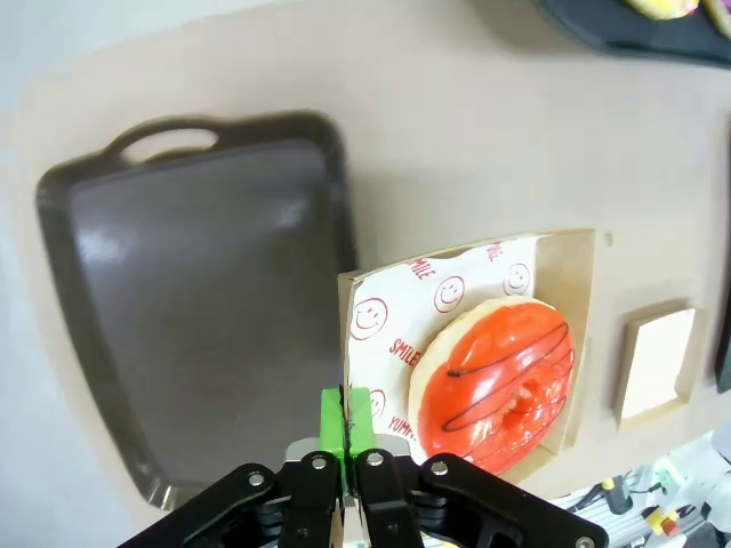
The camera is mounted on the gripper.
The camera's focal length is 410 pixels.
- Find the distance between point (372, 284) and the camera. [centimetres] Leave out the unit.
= 14.6
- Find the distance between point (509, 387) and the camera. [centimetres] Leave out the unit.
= 16.2
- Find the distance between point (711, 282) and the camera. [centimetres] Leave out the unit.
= 39.6
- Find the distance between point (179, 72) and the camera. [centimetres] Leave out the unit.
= 29.6
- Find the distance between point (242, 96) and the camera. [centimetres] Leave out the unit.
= 30.7
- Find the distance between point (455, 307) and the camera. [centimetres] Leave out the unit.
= 16.7
